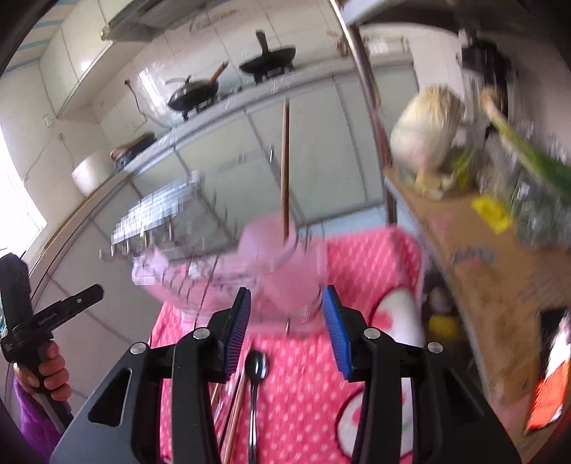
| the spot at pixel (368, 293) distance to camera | 0.295 m |
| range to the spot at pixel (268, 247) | 0.199 m |
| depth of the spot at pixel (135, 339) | 0.786 m |
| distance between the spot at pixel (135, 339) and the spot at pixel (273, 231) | 1.047 m |
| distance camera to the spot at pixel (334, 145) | 0.904 m |
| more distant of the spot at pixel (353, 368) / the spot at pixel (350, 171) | the spot at pixel (350, 171) |
